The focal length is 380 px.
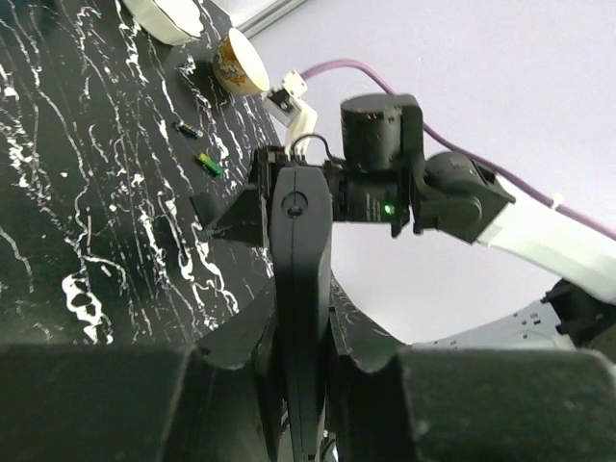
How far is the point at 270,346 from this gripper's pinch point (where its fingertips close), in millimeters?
64

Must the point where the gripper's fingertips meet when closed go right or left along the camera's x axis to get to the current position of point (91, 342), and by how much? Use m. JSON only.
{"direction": "left", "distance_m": 0.165}

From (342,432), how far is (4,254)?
279 millimetres

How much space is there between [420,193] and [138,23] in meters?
0.44

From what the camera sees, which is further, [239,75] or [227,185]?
[239,75]

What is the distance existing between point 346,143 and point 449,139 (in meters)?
0.53

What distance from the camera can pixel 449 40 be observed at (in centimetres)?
76.2

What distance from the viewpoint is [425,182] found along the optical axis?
1.151 feet

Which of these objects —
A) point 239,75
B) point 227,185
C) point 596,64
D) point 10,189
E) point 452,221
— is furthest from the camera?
point 596,64

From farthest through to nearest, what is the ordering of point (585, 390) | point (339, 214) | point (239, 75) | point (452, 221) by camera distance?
1. point (239, 75)
2. point (339, 214)
3. point (452, 221)
4. point (585, 390)

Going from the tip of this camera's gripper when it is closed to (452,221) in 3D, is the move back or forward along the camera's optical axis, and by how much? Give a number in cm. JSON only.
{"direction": "forward", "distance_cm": 18.6}

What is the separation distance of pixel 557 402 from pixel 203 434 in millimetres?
40

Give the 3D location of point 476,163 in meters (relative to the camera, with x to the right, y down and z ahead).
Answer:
(0.165, -0.070, 0.367)

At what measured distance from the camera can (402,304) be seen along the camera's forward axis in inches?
33.50

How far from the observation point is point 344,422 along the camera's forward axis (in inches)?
2.80

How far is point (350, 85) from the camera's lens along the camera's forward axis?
834 mm

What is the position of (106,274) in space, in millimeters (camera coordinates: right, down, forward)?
(-173, 34, 317)

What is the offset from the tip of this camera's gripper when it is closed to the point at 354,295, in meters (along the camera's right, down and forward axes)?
(0.109, 0.123, 0.735)

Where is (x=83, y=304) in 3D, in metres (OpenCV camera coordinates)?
(-0.176, 0.055, 0.289)

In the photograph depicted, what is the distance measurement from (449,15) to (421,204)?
62.7cm

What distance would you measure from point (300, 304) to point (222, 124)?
0.58 metres

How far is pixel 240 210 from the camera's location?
0.39 meters

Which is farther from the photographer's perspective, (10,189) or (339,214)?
(339,214)

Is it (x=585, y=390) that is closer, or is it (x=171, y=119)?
(x=585, y=390)

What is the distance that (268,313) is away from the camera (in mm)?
102

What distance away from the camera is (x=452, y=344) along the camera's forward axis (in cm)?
51.0

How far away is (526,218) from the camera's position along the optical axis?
34.7 cm
